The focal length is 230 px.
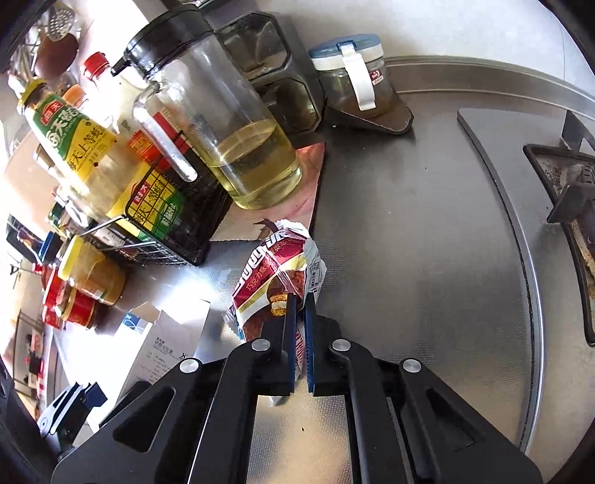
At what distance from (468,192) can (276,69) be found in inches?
9.04

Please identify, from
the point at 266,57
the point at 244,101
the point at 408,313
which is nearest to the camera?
the point at 408,313

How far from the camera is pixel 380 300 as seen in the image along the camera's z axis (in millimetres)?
135

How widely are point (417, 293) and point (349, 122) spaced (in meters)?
0.191

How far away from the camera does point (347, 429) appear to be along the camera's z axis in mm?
99

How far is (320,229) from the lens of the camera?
0.602ft

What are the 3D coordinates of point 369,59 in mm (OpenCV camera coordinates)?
(73, -186, 165)

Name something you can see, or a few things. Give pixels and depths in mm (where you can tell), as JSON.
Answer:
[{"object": "box", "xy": [164, 343], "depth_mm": 127}, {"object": "gas burner", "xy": [569, 208]}]

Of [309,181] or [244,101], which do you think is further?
[309,181]

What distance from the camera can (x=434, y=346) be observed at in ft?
0.347

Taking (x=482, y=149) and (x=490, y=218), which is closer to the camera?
(x=490, y=218)

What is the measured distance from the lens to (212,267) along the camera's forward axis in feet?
0.690

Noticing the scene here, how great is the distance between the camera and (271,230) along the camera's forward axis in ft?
0.643

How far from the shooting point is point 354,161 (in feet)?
0.691

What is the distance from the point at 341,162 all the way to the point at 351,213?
0.068m

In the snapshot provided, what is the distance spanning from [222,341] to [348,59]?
268 millimetres

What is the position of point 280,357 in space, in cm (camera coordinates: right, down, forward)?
(-0.6, 4.1, 7.6)

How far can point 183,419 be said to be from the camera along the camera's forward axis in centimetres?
4.4
